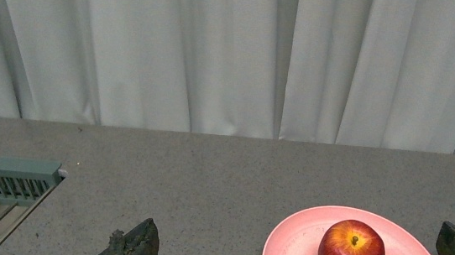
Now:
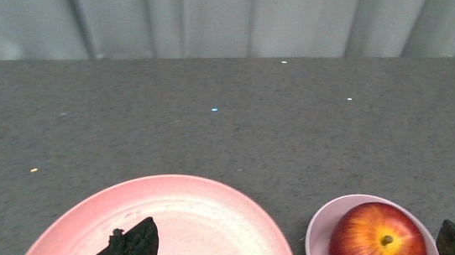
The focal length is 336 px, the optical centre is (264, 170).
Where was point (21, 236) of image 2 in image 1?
[255, 230]
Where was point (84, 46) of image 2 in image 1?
[273, 130]
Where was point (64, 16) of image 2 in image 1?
[269, 111]
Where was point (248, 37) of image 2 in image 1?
[384, 133]
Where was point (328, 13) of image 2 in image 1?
[445, 120]
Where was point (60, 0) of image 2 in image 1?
[271, 102]
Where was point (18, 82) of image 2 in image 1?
[234, 148]
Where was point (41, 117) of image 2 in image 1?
[251, 168]
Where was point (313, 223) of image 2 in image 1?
hidden
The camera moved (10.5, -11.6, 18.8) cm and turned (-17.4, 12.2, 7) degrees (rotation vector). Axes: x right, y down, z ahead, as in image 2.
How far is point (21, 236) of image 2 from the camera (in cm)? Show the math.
In image 1: (255, 230)
Lens distortion: small
With the camera's turn undone = (255, 230) rotated by (17.4, -12.2, -7) degrees = (183, 132)
Disparity in x = 183 − 21 = 162 px
Pixels from centre = 183 − 264 = -81 px
Depth = (focal length × move right − pixels from centre × move ahead) ÷ disparity = (336 × 10.5 − (-81) × 18.8) ÷ 162 = (3528 − (-1522.8)) ÷ 162 = 5050.8 ÷ 162 = 31.2 cm
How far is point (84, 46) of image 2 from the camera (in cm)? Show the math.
In image 1: (273, 130)
Lens distortion: small
With the camera's turn undone = (273, 130) rotated by (17.4, -12.2, -7) degrees = (186, 21)
Disparity in x = 186 − 84 = 102 px
Pixels from centre = 186 − 264 = -78 px
Depth = (focal length × move right − pixels from centre × move ahead) ÷ disparity = (336 × 10.5 − (-78) × 18.8) ÷ 102 = (3528 − (-1466.4)) ÷ 102 = 4994.4 ÷ 102 = 49.0 cm
